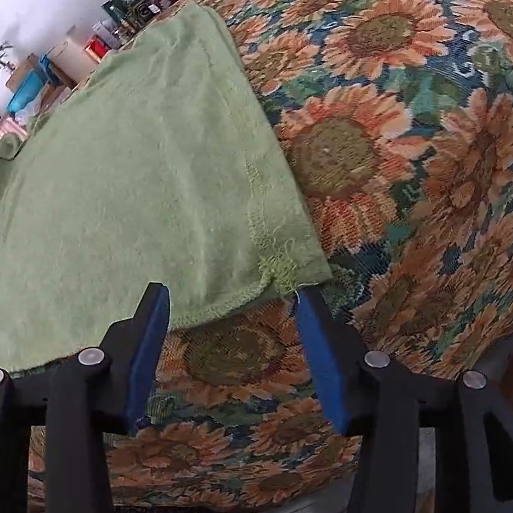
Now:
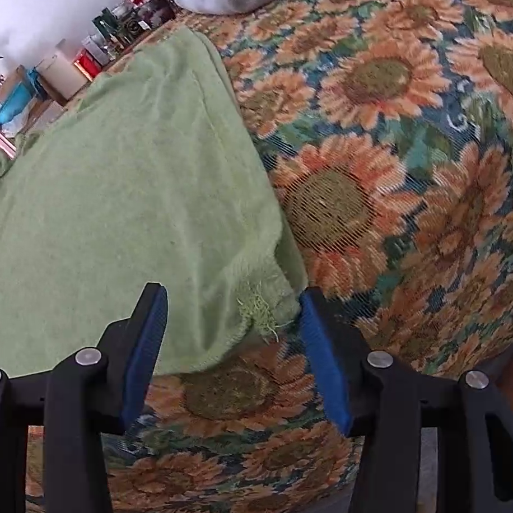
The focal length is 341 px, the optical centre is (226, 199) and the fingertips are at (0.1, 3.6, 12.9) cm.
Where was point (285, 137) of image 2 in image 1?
[290, 92]
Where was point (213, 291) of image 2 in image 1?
[217, 243]
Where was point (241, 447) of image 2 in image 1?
[248, 417]
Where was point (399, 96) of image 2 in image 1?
[403, 47]
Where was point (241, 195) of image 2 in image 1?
[245, 148]
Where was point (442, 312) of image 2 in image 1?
[457, 274]
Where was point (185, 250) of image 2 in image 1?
[188, 204]
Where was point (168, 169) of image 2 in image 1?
[174, 131]
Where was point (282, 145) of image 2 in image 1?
[286, 99]
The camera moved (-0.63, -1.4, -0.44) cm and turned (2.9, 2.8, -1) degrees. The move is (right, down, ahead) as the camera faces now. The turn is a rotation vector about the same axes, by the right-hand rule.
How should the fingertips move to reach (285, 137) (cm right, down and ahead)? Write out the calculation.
Match in image 1: (290, 92)
Lens distortion: too large to triangulate
Depth by eye ≈ 18.2 cm
Right of the camera = (x − centre x) × depth ÷ focal length = (285 − 226) × 18.2 ÷ 341 = 3.1 cm
Down from the camera = (y − centre y) × depth ÷ focal length = (137 − 199) × 18.2 ÷ 341 = -3.3 cm
Offset = (right, down, depth) − fingertips = (3.1, -3.3, 18.2) − (0.1, 3.6, 12.9) = (3.0, -6.9, 5.3) cm
Would the fingertips close on that exact spot? no
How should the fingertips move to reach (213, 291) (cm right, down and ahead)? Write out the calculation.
Match in image 1: (217, 243)
Lens distortion: too large to triangulate
Depth by eye ≈ 14.1 cm
Right of the camera = (x − centre x) × depth ÷ focal length = (213 − 226) × 14.1 ÷ 341 = -0.5 cm
Down from the camera = (y − centre y) × depth ÷ focal length = (291 − 199) × 14.1 ÷ 341 = 3.8 cm
Offset = (right, down, depth) − fingertips = (-0.5, 3.8, 14.1) − (0.1, 3.6, 12.9) = (-0.6, 0.2, 1.2) cm
Would the fingertips close on that exact spot? maybe
